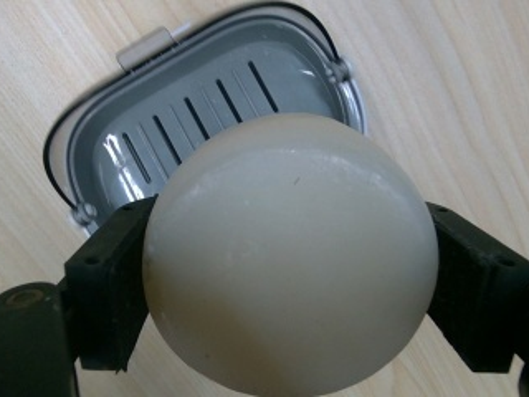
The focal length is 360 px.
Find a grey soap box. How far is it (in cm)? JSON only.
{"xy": [250, 65], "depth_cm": 17.8}
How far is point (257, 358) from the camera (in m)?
0.080
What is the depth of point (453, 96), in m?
0.192
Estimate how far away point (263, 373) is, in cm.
8.2
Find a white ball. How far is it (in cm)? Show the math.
Location: (290, 268)
Opposite edges: (144, 254), (437, 254)
Span in pixels = 437 - 144 = 293 px
Real span ≈ 6.2 cm
Depth = focal length * real span / span in pixels = 360 * 6.2 / 293 = 7.6 cm
